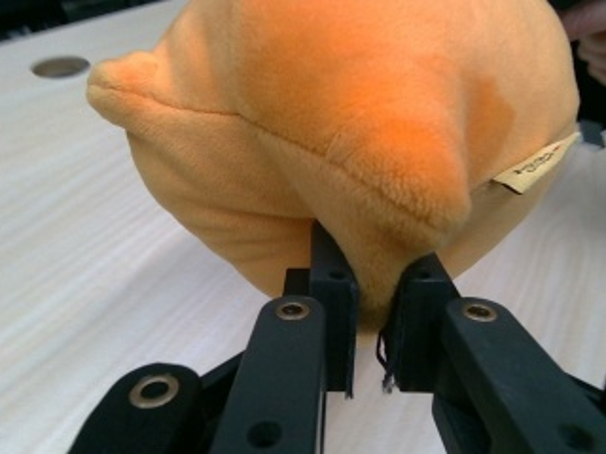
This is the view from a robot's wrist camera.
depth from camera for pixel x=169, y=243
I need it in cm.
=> 25.1 centimeters
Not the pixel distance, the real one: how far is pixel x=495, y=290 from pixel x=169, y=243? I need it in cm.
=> 19.7 centimeters
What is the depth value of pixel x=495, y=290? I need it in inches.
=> 9.4 inches
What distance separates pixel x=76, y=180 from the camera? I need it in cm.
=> 28.6 centimeters
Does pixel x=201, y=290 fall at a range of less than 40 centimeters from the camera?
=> Yes
